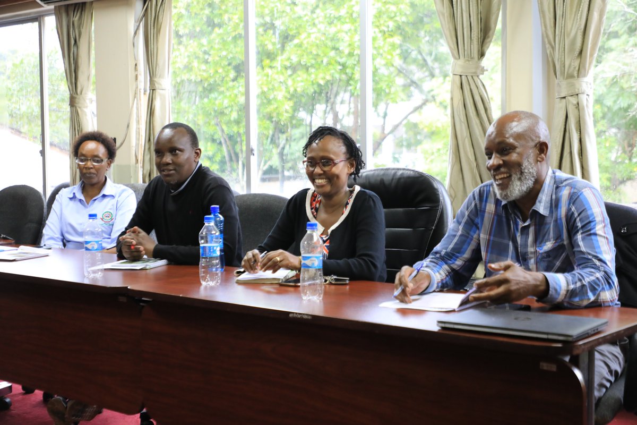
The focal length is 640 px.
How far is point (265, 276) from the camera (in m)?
2.389
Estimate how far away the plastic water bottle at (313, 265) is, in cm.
214.2
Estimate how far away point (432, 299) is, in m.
1.918
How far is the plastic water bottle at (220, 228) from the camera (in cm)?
281.9
